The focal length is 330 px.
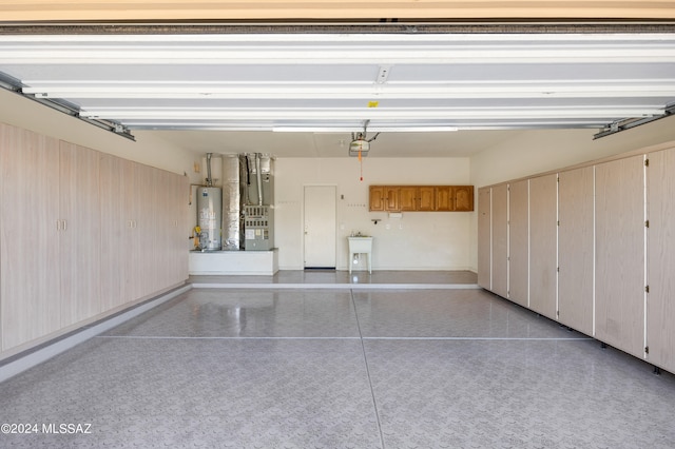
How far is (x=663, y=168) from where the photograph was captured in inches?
105

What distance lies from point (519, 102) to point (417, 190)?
4.79 metres

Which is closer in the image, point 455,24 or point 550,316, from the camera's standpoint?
point 455,24

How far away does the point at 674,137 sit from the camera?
132 inches

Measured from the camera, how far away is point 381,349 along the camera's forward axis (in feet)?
11.0

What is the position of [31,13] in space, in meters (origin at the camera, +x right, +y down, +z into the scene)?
(-1.51, -1.04, 1.62)

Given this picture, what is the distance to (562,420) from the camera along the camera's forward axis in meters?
2.16

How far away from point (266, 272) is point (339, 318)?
3.33m

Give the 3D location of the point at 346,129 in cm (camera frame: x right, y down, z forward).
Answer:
(11, -115, 395)

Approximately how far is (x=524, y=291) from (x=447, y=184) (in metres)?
3.97

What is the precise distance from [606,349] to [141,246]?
5798 mm

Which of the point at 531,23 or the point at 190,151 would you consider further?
the point at 190,151

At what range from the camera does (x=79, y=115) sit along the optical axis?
3432 millimetres

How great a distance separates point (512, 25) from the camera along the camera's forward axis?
5.85 ft

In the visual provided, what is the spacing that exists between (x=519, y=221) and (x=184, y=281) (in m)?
5.80

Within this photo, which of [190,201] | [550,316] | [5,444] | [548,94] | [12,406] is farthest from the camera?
[190,201]

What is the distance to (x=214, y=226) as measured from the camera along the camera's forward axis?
746cm

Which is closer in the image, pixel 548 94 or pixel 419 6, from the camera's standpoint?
pixel 419 6

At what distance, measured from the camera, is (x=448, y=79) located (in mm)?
2609

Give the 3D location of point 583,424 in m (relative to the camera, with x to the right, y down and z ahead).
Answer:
(1.59, 1.29, 2.12)

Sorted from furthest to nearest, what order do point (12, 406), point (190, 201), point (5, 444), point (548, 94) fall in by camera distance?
point (190, 201)
point (548, 94)
point (12, 406)
point (5, 444)

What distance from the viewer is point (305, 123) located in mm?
3857

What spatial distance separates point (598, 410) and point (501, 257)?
3267 millimetres
